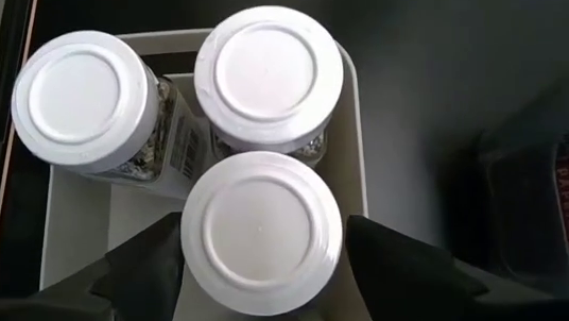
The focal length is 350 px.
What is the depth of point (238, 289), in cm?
9.6
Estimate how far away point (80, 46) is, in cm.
10.9
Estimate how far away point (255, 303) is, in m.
0.095
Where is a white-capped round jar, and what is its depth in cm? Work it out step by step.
Position in the image: (262, 231)
Opposite edges: (262, 152), (262, 315)
Span in the image = 315 - 152 = 163 px
True span ≈ 4.6 cm
Distance from the camera = focal length * true span / span in the image = 350 * 4.6 / 163 = 9.9 cm
